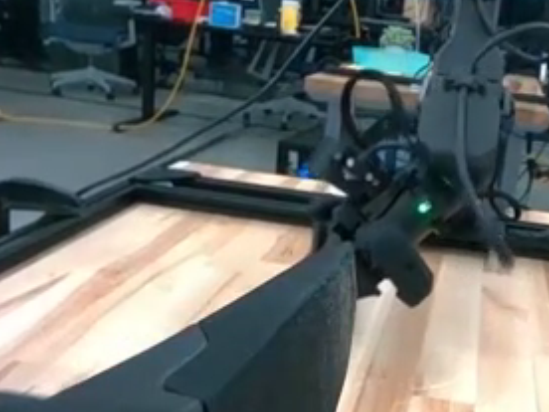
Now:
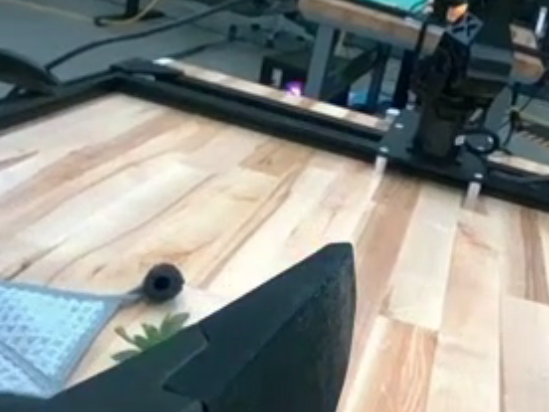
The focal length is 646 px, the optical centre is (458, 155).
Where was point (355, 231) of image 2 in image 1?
[381, 311]
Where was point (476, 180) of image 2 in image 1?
[496, 241]
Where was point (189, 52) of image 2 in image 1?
[209, 144]
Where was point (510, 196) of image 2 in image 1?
[532, 252]
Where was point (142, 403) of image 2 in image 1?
on the gripper
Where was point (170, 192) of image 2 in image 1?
[197, 296]
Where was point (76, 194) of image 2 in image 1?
[107, 311]
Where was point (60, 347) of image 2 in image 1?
out of view
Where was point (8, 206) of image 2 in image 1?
[43, 333]
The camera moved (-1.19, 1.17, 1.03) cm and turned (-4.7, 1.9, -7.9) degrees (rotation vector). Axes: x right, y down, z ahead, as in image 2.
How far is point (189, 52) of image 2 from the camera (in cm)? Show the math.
Same point in image 1: (209, 144)
Lens distortion: small
Without the rotation = (209, 144) rotated by (4.7, -1.9, 7.9) degrees = (190, 54)
Shift in y = 54 − 52 = 2 px, too small to triangulate
Depth ≈ 352.3 cm
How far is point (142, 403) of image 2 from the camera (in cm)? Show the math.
Same point in image 1: it moves with the camera, so can't triangulate
Depth ≈ 5.7 cm
